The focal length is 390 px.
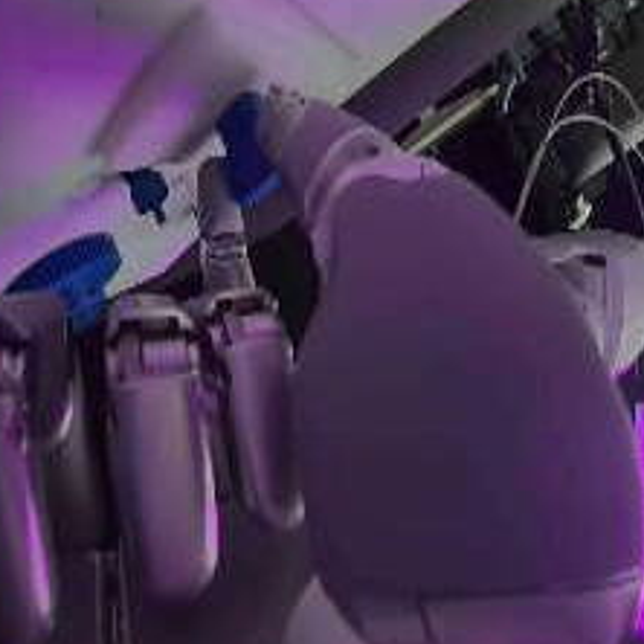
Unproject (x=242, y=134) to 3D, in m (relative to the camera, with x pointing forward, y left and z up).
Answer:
(0.123, 0.027, 0.050)

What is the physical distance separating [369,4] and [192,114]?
68 millimetres

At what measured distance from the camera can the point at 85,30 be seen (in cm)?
6.1

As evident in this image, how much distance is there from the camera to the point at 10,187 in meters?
0.084

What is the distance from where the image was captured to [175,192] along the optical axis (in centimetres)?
18.3

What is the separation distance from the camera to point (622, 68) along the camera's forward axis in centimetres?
95.7

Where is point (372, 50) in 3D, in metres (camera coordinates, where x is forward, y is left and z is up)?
(0.164, -0.024, 0.101)

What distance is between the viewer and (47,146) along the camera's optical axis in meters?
0.083

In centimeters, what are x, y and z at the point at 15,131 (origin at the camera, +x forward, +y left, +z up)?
(6.9, 7.2, 3.3)

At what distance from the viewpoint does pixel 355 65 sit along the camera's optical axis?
176 mm

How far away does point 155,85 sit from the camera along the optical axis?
0.087m

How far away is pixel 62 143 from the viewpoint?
0.087 metres

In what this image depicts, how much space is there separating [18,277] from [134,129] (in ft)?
0.288

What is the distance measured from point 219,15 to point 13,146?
2.28 inches

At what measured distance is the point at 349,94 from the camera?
0.693ft

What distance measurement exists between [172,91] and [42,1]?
0.044 metres

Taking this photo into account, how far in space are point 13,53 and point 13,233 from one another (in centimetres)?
7.0

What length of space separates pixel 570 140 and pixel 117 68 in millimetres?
1560
